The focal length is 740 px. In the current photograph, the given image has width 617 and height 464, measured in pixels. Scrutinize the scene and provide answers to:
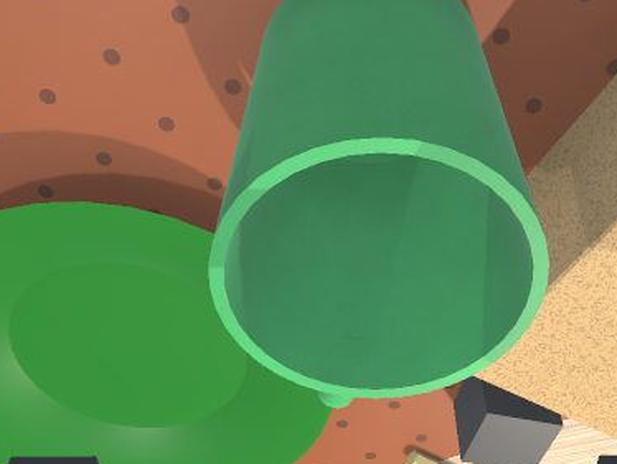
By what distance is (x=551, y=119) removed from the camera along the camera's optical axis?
0.234 m

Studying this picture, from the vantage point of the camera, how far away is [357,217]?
0.714 feet

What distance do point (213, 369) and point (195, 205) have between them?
78 mm

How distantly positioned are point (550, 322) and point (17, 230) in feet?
0.569

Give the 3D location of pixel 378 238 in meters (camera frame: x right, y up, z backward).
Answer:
(0.020, -0.002, -0.209)

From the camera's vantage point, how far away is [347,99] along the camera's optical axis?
5.50 inches

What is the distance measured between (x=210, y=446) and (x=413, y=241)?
0.168 meters

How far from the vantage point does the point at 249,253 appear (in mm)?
173

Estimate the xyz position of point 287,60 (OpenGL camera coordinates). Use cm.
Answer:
(-0.5, 3.9, -16.9)

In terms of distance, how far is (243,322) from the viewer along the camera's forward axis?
0.515 ft

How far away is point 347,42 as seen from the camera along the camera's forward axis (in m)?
0.162

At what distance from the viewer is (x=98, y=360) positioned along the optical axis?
30.4 cm

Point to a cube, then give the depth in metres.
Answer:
(502, 426), 0.278 metres

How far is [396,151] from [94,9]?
0.429 feet

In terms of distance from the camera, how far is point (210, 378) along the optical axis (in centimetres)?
30.8

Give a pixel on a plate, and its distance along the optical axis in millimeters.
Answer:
(104, 354), 302 millimeters

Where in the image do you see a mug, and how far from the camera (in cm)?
(375,227), 21.4 cm
